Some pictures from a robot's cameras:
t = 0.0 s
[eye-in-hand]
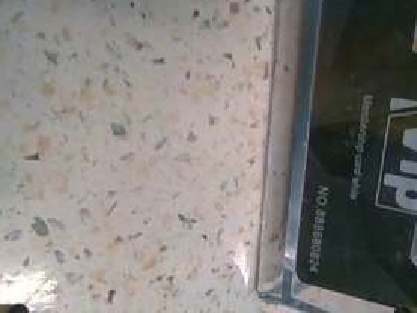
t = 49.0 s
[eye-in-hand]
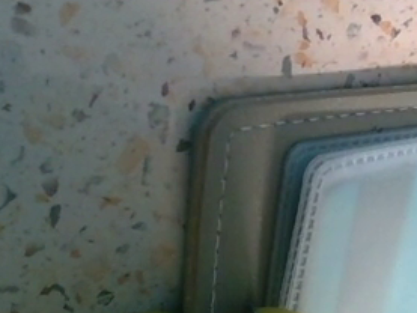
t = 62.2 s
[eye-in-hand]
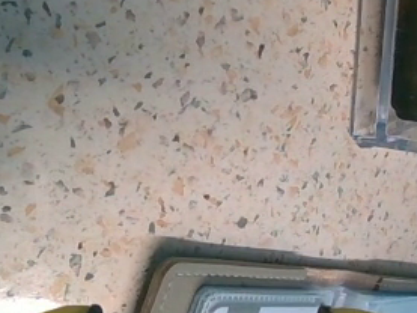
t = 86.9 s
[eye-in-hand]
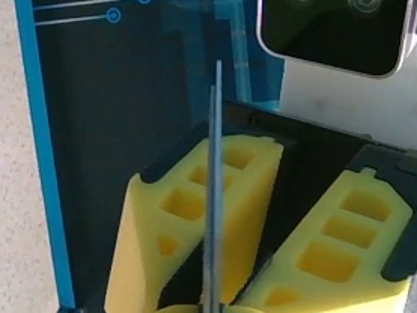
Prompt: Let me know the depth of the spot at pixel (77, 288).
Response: 759mm

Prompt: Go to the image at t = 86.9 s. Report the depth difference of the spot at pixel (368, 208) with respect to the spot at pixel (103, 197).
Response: -592mm

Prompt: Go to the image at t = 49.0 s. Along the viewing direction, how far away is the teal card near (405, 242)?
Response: 103mm

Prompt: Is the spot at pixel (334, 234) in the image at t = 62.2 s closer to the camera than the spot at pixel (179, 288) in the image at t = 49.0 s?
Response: no

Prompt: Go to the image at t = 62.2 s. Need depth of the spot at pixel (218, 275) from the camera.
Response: 158mm

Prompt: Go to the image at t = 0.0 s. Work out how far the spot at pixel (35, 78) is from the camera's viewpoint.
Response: 113mm

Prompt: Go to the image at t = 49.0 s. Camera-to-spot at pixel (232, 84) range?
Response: 80mm

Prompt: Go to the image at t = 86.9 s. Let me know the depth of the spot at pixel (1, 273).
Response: 553mm

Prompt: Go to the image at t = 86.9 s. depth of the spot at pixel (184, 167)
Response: 144mm

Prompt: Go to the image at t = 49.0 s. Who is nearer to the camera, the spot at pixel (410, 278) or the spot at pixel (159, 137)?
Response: the spot at pixel (159, 137)

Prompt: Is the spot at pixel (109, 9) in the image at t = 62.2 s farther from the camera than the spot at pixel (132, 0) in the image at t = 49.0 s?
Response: yes

